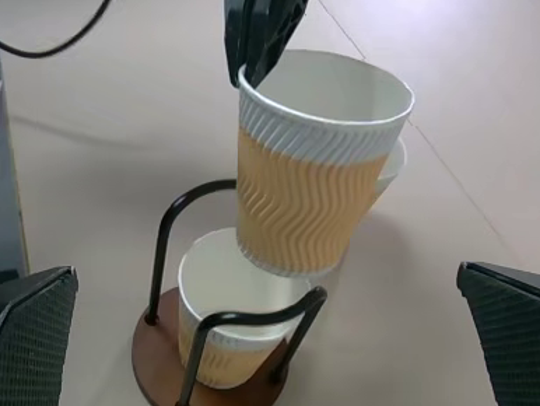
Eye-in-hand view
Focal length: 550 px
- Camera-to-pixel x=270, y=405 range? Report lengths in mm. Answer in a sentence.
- The z-distance from the camera to pixel x=270, y=405 is 352mm.
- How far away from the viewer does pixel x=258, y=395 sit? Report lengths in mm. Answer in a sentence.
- Pixel x=258, y=395 has a depth from the camera of 353mm.
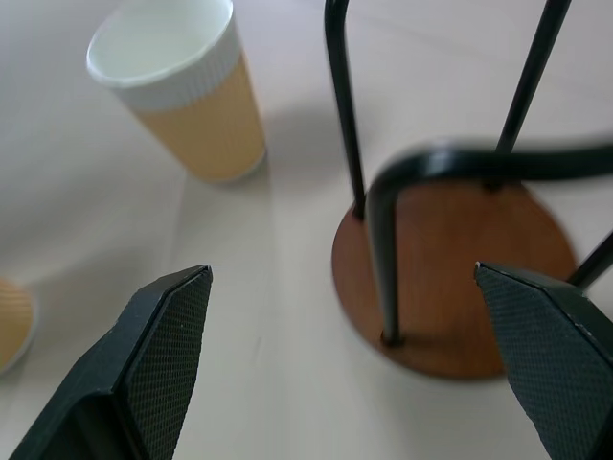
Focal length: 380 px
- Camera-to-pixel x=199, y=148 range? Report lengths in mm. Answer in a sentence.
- The z-distance from the camera to pixel x=199, y=148 is 212mm.
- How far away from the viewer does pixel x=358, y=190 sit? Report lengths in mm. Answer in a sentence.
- Pixel x=358, y=190 has a depth from the camera of 188mm.
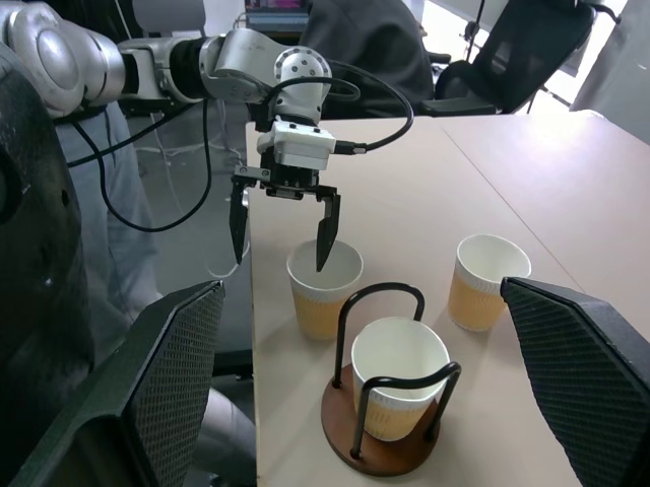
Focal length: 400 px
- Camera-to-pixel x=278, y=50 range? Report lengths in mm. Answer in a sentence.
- The z-distance from the camera to pixel x=278, y=50 is 380mm.
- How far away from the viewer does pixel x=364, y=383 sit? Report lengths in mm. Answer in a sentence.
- Pixel x=364, y=383 has a depth from the camera of 281mm.
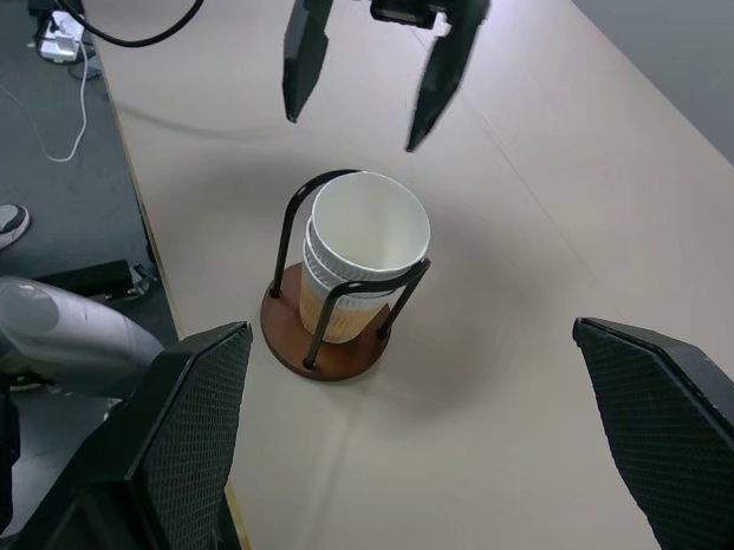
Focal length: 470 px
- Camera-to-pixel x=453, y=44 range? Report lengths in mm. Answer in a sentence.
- The z-distance from the camera to pixel x=453, y=44 is 222mm.
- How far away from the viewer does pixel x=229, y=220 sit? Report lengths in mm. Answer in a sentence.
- Pixel x=229, y=220 has a depth from the camera of 400mm.
